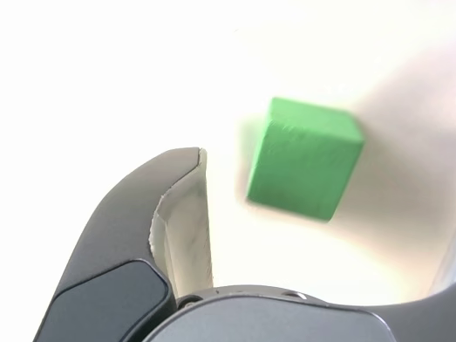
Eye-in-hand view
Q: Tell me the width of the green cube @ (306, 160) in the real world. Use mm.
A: 39 mm.
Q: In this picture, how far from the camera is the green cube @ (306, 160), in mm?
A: 143 mm.
